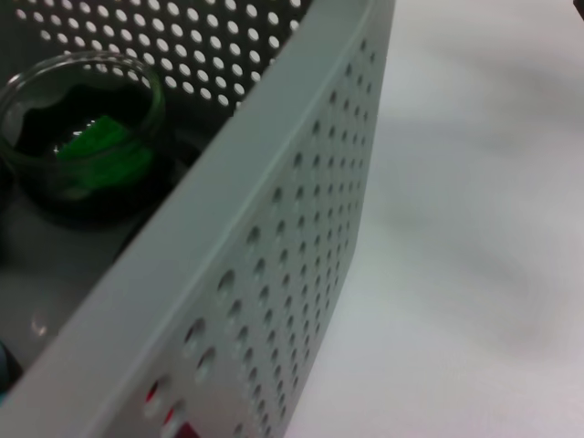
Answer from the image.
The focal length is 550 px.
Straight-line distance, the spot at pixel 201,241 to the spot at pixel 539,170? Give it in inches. 9.9 inches
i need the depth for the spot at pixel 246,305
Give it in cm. 10.9 centimetres
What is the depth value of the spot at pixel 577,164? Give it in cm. 27.8 centimetres
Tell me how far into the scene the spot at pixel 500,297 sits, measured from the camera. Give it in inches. 9.2 inches
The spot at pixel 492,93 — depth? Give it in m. 0.314 metres
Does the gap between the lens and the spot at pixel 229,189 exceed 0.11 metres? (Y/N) N
